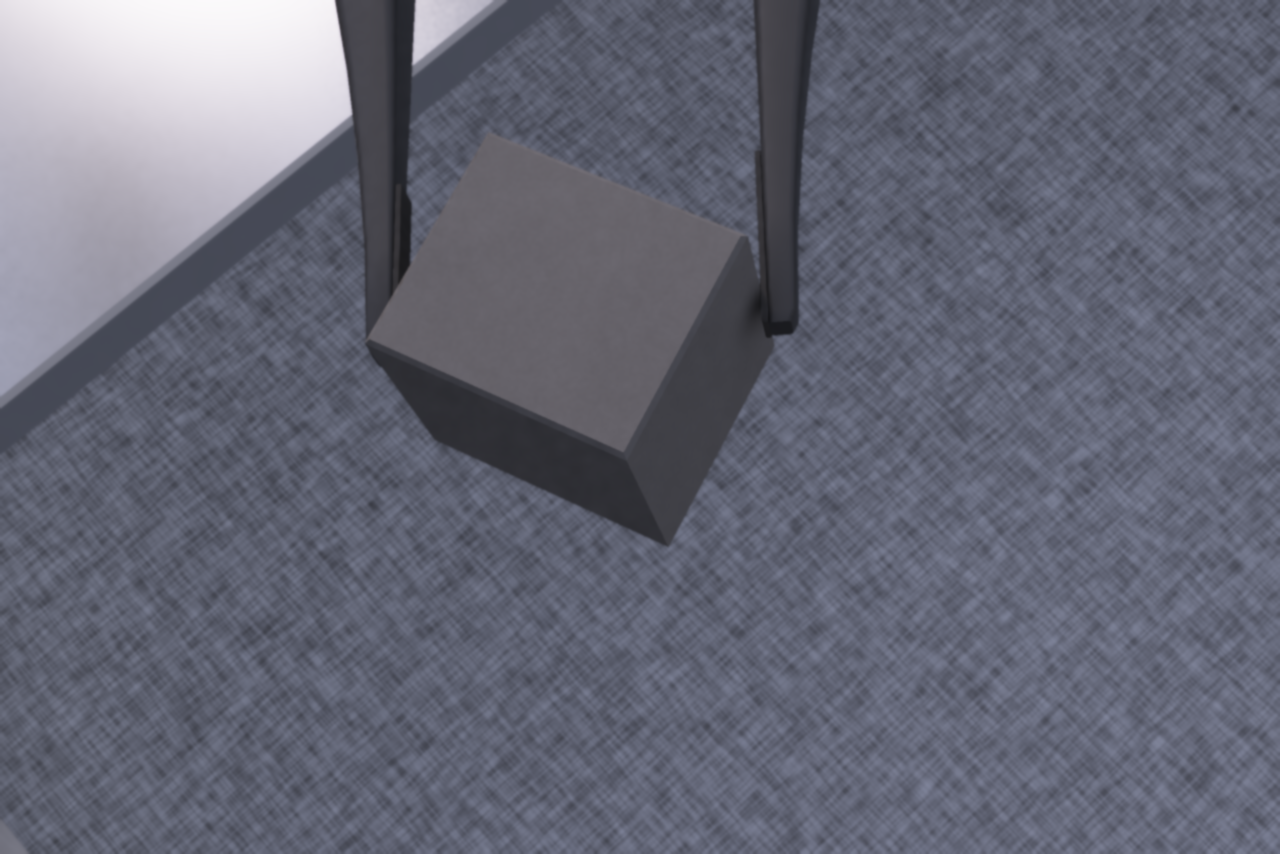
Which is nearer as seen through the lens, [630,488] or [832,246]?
[630,488]

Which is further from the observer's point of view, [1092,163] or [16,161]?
[1092,163]

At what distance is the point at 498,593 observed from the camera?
4.083ft

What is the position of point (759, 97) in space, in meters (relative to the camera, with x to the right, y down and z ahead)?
(0.018, -0.048, 0.291)

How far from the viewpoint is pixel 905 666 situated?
123.0 centimetres

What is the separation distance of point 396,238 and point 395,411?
3.258ft

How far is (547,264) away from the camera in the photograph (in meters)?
0.270

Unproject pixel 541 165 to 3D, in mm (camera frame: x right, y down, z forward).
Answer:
(-14, -36, 275)

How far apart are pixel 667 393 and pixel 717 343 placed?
0.050 ft

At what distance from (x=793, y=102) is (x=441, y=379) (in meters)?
0.068

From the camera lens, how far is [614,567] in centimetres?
124.9

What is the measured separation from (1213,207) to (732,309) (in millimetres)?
1115

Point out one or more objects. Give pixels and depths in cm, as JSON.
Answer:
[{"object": "block", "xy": [577, 336], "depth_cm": 26.5}]

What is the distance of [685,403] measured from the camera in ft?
0.892

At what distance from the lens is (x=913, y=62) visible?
1350 mm

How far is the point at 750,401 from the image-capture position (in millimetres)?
1280

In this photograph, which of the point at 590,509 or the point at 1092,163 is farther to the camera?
the point at 1092,163

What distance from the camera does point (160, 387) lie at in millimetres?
1284
